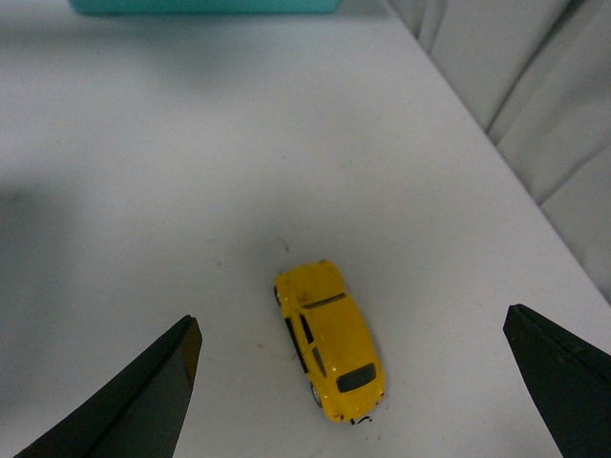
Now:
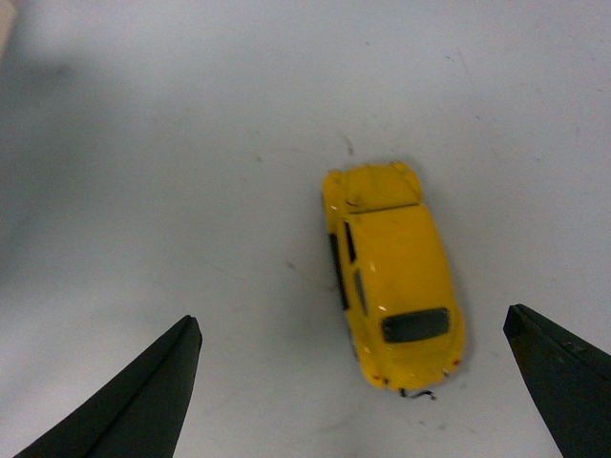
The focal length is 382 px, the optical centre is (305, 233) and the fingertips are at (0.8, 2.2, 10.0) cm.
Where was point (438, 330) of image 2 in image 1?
[370, 377]
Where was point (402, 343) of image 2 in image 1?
[350, 391]
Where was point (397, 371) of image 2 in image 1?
[348, 409]
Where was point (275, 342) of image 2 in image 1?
[260, 405]
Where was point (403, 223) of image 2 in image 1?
[339, 311]
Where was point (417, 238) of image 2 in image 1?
[350, 320]
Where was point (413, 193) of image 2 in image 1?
[340, 285]
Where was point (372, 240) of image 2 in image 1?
[321, 325]
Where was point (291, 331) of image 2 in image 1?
[270, 395]
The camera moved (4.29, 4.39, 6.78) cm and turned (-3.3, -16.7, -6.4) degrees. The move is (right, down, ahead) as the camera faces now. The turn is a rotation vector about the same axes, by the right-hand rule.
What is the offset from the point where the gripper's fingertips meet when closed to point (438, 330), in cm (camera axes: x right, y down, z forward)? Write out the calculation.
Match in image 1: (370, 377)
Lens distortion: small
With the camera's turn undone = (370, 377) rotated by (3.3, 16.7, 6.4) degrees = (474, 377)
Parallax in y = 377 - 330 = 47 px
Pixels from centre = 377 - 233 = 144 px
Depth = (focal length * move down - pixels from centre * move ahead) / parallax = (382 * 4.39 - 144 * 6.78) / 47 = (1676.98 - 976.32) / 47 = 700.66 / 47 = 14.9 cm
Right of the camera = (x - centre x) * depth / focal length = (438 - 305) * 14.9 / 382 = 5.2 cm
Down from the camera = (y - centre y) * depth / focal length = (330 - 233) * 14.9 / 382 = 3.8 cm
Offset = (right, down, depth) - fingertips = (5.2, 3.8, 14.9) - (0.8, 2.2, 10.0) = (4.4, 1.6, 4.9) cm
Between the fingers? no
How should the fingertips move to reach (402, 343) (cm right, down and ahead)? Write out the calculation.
Match in image 1: (350, 391)
Lens distortion: small
With the camera's turn undone = (350, 391) rotated by (3.3, 16.7, 6.4) degrees = (449, 387)
Parallax in x = 449 - 402 = 47 px
Pixels from centre = 449 - 305 = 144 px
Depth = (focal length * move right - pixels from centre * move ahead) / parallax = (382 * 4.29 - 144 * 6.78) / 47 = (1638.78 - 976.32) / 47 = 662.46 / 47 = 14.1 cm
Right of the camera = (x - centre x) * depth / focal length = (402 - 305) * 14.1 / 382 = 3.6 cm
Down from the camera = (y - centre y) * depth / focal length = (343 - 233) * 14.1 / 382 = 4.1 cm
Offset = (right, down, depth) - fingertips = (3.6, 4.1, 14.1) - (0.8, 2.2, 10.0) = (2.8, 1.9, 4.1) cm
Between the fingers? no
